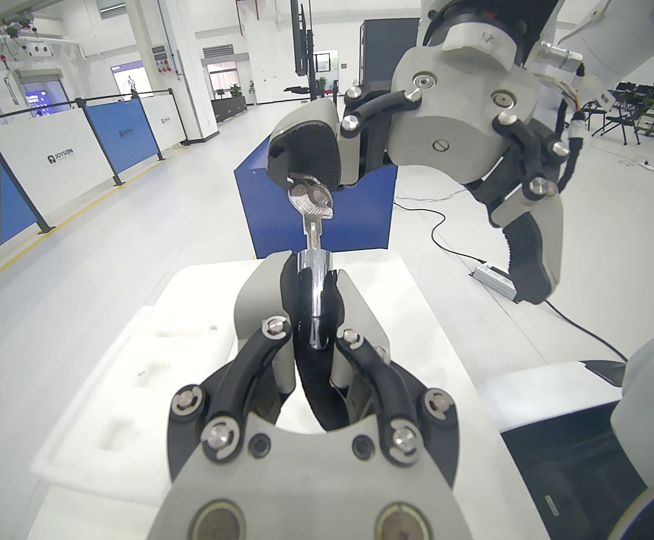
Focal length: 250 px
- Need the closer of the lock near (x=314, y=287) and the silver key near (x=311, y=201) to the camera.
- Should be the lock.
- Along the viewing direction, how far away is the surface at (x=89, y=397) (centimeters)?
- The depth is 34.8 cm.
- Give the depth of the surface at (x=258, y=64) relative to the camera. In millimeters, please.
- Close to 6103 mm.
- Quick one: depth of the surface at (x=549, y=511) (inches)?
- Its depth is about 16.8 in.
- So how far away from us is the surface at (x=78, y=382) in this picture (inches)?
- 42.5 in from the camera.
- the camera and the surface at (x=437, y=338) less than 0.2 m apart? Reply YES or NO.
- NO
